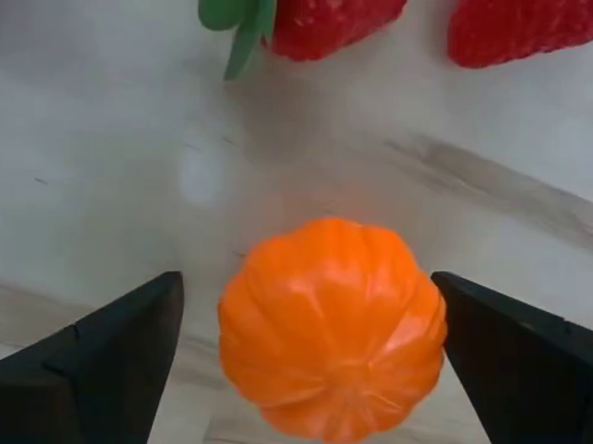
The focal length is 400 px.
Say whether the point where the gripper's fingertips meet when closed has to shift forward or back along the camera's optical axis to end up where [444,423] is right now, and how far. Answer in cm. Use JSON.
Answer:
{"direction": "forward", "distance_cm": 2.6}

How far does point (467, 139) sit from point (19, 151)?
0.369 feet

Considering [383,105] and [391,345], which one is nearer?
[391,345]

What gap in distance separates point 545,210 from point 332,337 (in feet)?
0.256

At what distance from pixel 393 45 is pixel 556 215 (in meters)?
0.068

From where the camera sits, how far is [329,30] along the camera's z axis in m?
0.072

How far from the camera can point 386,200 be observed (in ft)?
0.357

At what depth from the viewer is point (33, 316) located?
0.107 m

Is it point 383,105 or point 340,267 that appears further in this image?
point 383,105

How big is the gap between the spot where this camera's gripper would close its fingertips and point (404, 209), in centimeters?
3.2

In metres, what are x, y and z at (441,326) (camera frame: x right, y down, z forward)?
(0.031, 0.022, 0.086)

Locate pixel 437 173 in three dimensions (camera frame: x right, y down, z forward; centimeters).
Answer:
(3.7, -1.3, 10.8)

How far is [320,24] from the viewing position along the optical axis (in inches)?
2.78

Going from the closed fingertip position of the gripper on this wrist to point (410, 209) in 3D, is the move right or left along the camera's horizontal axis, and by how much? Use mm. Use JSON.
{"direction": "right", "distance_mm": 25}

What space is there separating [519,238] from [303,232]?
0.068 meters

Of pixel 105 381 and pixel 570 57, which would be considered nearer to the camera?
pixel 105 381

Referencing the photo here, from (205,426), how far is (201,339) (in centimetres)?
3.2

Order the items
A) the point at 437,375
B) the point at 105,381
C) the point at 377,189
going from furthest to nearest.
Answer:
the point at 377,189
the point at 437,375
the point at 105,381

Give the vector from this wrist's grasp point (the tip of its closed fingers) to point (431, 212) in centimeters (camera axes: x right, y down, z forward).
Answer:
(3.1, -2.1, 0.2)

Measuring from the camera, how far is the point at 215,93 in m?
0.095

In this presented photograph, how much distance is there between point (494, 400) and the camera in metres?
0.084

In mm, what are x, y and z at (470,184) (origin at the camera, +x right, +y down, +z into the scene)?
(47, -10, 110)

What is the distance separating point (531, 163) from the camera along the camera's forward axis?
0.362 feet

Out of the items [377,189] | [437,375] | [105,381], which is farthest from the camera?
[377,189]

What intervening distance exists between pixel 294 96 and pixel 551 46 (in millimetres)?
54

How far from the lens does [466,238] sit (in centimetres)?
11.5

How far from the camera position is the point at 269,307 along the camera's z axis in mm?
79
